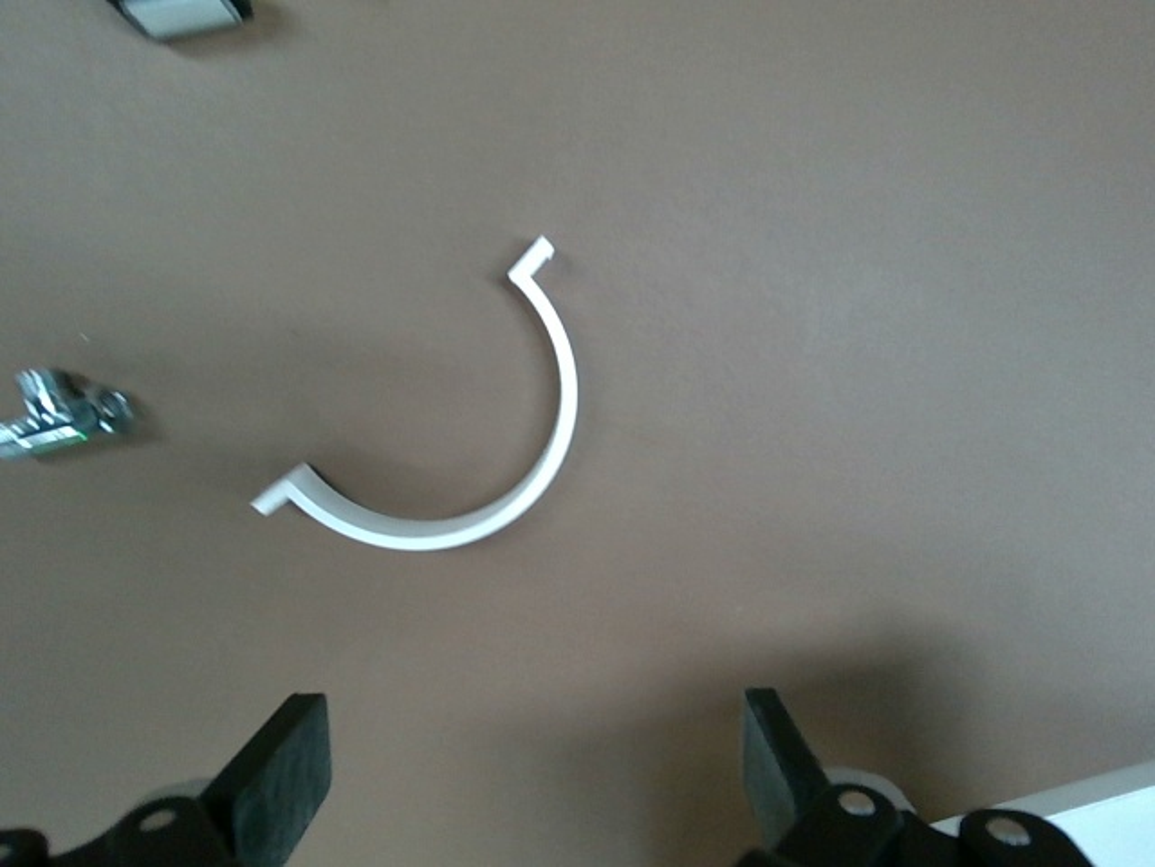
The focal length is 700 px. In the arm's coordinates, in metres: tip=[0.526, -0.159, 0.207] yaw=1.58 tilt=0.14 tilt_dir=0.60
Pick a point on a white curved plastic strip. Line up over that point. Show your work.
White curved plastic strip: at (518, 499)
Where the gripper would land: (531, 485)
Error right in the image ≈ -0.006 m
Error up in the image ≈ -0.007 m
Image right, in the arm's axes = (cos(yaw), sin(yaw)) = (cos(1.58), sin(1.58)) = (-0.009, 1.000)
Image up, in the arm's axes = (-sin(yaw), cos(yaw)) = (-1.000, -0.009)
Move = error right · image right + error up · image up = -0.006 · (-0.009, 1.000) + (-0.007) · (-1.000, -0.009) = (0.007, -0.006) m
Target = tip + move = (0.526, -0.159) + (0.007, -0.006) = (0.533, -0.165) m
Distance to move = √(0.007² + (-0.006)²) = 0.009 m
Lined up to begin with (within 0.02 m)? 0.009 < 0.02, so yes
